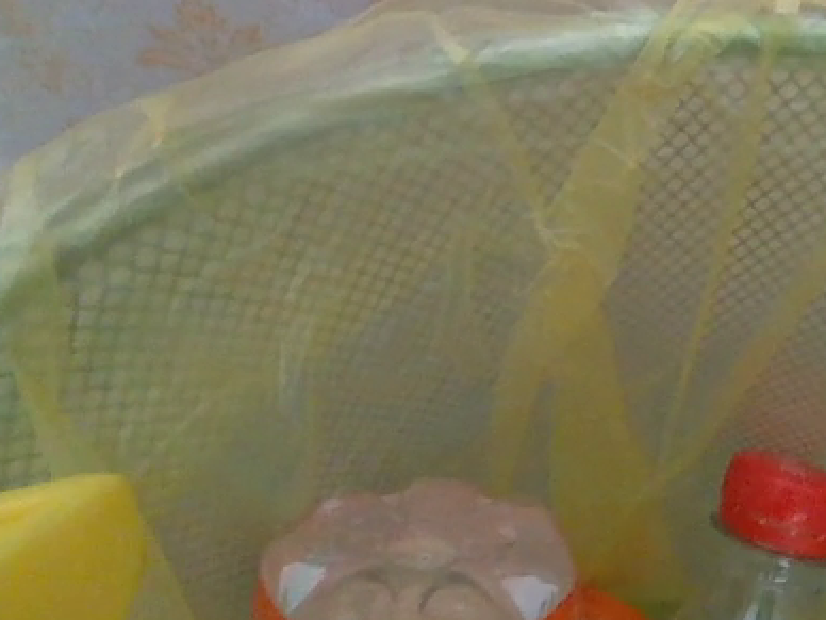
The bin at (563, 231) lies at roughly 15.3 centimeters from the camera.
